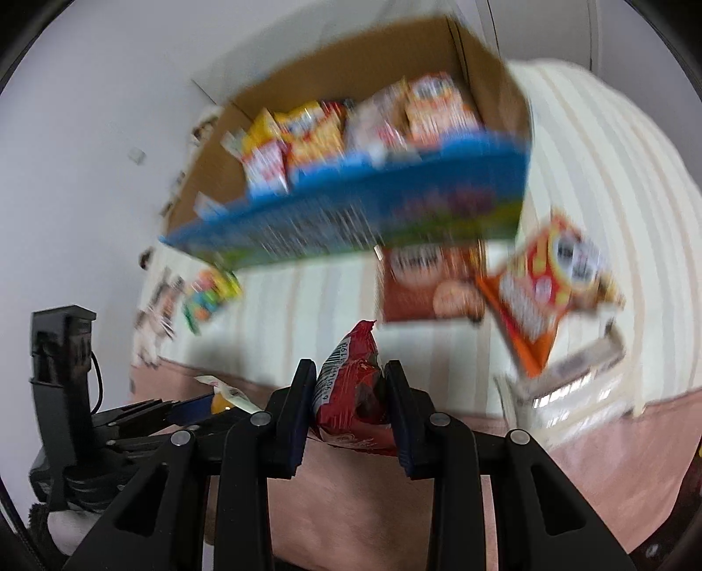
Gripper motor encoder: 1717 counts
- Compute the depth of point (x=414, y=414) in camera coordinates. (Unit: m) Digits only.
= 0.080
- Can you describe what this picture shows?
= A black gripper holds a red packet above a striped surface, with other packets lying around and an open box of more packets behind.
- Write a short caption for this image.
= Robot gripper holding a wrapped snack
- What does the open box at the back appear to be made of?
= It seems to be made of cardboard.
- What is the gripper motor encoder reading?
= 1717 counts
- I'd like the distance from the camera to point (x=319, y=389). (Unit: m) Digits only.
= 0.102
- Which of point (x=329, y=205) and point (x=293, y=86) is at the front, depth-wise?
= point (x=329, y=205)
